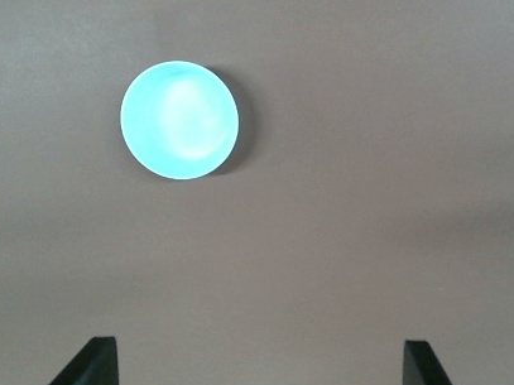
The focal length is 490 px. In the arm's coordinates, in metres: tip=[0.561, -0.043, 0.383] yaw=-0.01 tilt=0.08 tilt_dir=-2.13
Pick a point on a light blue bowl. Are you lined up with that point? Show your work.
Light blue bowl: pixel (177, 111)
Where the gripper would land: (298, 164)
Error right in the image ≈ -0.130 m
Error up in the image ≈ 0.060 m
Image right, in the arm's axes = (cos(yaw), sin(yaw)) = (cos(-0.01), sin(-0.01)) = (1.000, -0.010)
Image up, in the arm's axes = (-sin(yaw), cos(yaw)) = (0.010, 1.000)
Move = error right × image right + error up × image up = -0.130 × (1.000, -0.010) + 0.060 × (0.010, 1.000) = (-0.129, 0.061) m
Target = tip + move = (0.561, -0.043) + (-0.129, 0.061) = (0.432, 0.018) m
Length of the move = √((-0.129)² + 0.061²) = 0.143 m
Lined up (within 0.02 m)? 0.143 ≥ 0.02, so no
